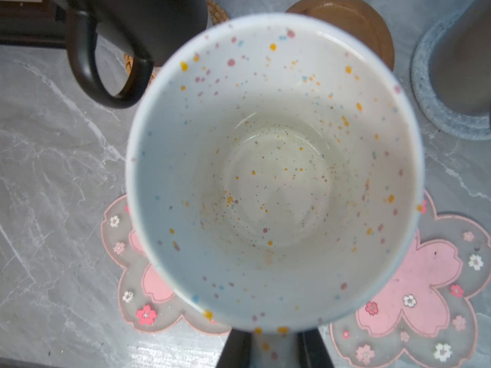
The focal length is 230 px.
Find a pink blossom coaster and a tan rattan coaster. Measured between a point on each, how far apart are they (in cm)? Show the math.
Pink blossom coaster: pixel (418, 319), depth ≈ 19.0 cm
Tan rattan coaster: pixel (218, 14), depth ≈ 21.0 cm
Difference across the image ≈ 30.7 cm
Depth difference = 21.0 - 19.0 = 2.0 cm
Distance = sqrt(difference across the image^2 + depth difference^2) = sqrt(30.7^2 + 2.0^2) = 30.8 cm
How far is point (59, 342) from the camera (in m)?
0.210
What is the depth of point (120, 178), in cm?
21.4
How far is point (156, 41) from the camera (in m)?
0.150
